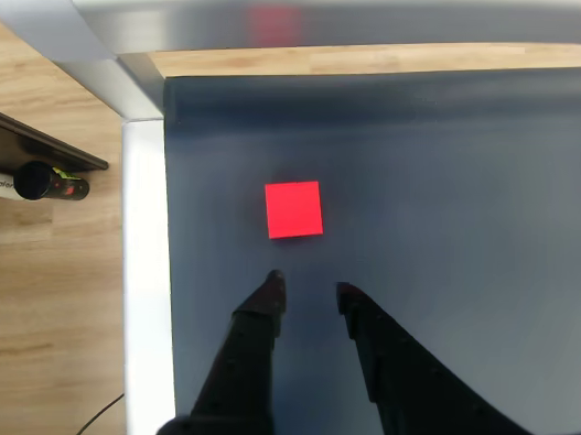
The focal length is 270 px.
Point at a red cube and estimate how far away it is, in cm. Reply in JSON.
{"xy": [293, 209], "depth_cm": 15.1}
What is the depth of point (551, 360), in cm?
18.4
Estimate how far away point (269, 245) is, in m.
0.18
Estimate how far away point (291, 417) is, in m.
0.17
